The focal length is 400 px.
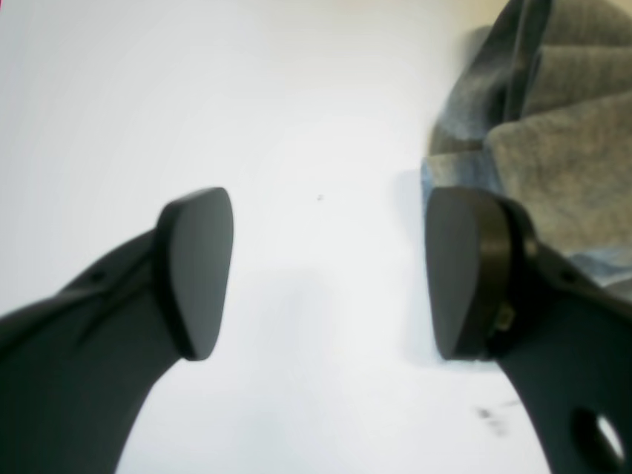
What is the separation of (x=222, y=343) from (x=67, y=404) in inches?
6.00

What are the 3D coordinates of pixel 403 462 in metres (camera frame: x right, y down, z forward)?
(0.038, 0.098, 0.172)

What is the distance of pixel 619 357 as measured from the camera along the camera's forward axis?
0.058 metres

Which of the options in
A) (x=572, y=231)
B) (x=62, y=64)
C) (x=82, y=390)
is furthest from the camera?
(x=62, y=64)

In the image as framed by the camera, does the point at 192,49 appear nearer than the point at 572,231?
No

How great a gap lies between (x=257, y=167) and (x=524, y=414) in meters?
0.167

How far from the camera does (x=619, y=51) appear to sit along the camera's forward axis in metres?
0.143

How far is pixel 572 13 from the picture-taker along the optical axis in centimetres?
14.5

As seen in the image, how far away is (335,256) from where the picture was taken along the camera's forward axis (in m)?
0.193

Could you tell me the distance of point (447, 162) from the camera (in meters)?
0.160

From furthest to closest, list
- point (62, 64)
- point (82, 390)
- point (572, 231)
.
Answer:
point (62, 64) > point (572, 231) > point (82, 390)

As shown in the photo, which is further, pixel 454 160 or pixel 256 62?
pixel 256 62

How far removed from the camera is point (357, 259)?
0.618 feet

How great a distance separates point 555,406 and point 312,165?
0.502ft

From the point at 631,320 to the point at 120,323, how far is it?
0.083 meters

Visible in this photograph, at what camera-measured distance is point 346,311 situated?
0.188 m

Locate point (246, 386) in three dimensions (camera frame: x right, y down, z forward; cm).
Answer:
(-3.5, 7.6, 20.6)

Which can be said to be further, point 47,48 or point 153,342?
point 47,48

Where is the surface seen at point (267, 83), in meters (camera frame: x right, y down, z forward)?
(-0.025, -0.081, 0.215)

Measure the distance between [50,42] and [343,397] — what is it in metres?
0.302

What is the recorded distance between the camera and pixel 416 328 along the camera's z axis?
175 millimetres

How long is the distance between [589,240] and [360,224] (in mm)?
92

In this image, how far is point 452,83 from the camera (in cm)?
17.8
